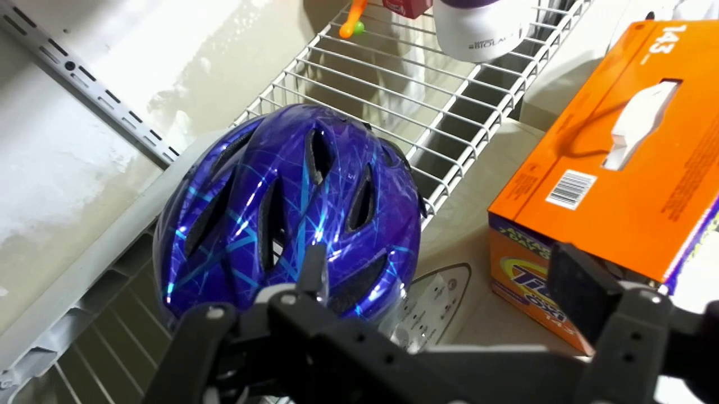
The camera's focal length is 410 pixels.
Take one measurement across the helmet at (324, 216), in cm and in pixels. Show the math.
Physical size ≈ 19.0 cm
Opposite edges: (161, 215), (420, 218)
Size in pixels = √((420 - 161)² + (218 - 215)²) = 259 px
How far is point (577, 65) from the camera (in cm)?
67.0
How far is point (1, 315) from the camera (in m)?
0.46
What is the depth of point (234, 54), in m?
0.54
